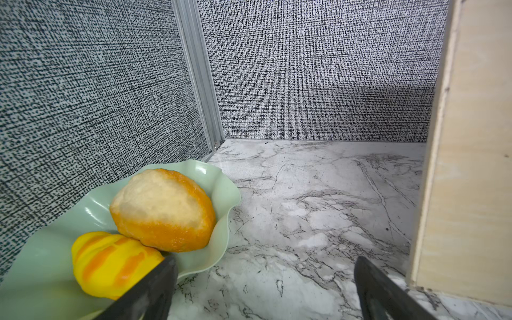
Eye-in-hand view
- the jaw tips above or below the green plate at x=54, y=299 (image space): above
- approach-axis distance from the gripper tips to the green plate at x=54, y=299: 1.1 inches
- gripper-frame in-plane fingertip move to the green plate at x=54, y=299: left 7.3 inches, down 3.4 inches
